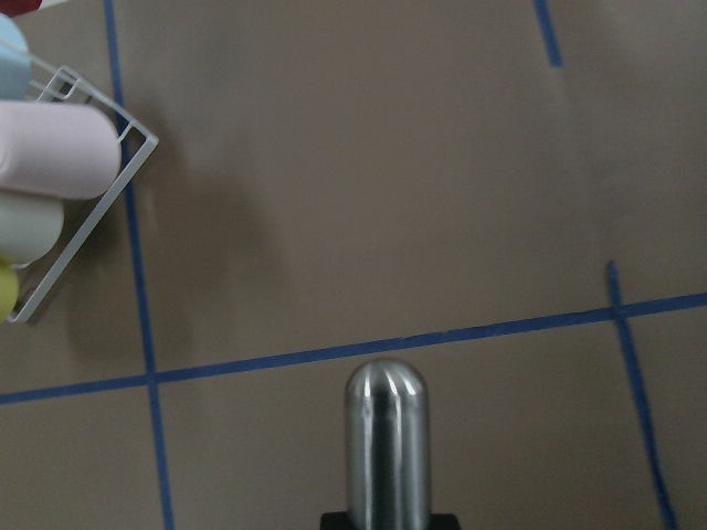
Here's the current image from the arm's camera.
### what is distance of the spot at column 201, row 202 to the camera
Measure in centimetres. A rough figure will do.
The depth is 47 cm.

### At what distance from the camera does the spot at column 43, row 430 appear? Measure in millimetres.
Somewhere near 481 mm.

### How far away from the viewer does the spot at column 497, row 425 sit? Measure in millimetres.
Looks like 401 mm.

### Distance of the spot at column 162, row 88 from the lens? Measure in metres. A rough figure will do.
0.49 m, roughly.

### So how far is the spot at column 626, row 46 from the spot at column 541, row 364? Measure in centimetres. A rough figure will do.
roughly 26 cm

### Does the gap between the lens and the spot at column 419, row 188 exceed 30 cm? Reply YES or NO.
YES

